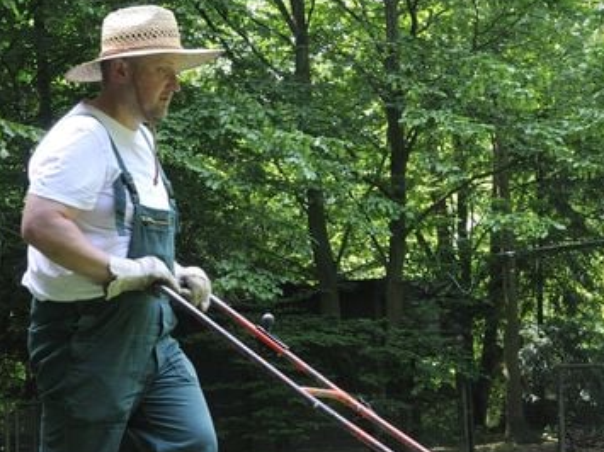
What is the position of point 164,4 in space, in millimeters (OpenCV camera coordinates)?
(-1754, -2836, 15570)

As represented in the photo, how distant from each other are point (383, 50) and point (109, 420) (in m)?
15.3

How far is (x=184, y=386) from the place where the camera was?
13.4 feet

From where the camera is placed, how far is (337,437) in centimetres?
1975

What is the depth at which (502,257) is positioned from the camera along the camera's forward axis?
872 inches

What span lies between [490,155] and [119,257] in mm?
18205

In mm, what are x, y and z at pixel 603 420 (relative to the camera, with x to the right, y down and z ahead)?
(5009, 3242, 19759)

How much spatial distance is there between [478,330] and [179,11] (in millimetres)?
10926

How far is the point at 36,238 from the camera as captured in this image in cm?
364

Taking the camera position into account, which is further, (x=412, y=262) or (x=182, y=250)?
(x=412, y=262)

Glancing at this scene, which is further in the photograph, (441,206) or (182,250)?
(441,206)

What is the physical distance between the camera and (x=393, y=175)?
19725mm

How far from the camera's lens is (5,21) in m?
16.3

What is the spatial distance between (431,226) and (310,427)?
493 cm

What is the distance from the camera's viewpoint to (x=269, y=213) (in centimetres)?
1770

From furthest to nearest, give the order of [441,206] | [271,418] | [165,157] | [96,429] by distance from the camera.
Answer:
1. [441,206]
2. [271,418]
3. [165,157]
4. [96,429]

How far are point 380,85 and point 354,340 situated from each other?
3941 millimetres

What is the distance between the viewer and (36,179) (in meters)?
3.70

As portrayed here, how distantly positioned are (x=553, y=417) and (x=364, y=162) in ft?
20.8

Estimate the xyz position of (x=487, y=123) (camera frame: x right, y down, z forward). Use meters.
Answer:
(2.86, -1.59, 18.50)

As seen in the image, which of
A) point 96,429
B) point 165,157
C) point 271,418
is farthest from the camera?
point 271,418

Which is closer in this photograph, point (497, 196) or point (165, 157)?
point (165, 157)

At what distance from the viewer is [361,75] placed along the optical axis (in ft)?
60.8
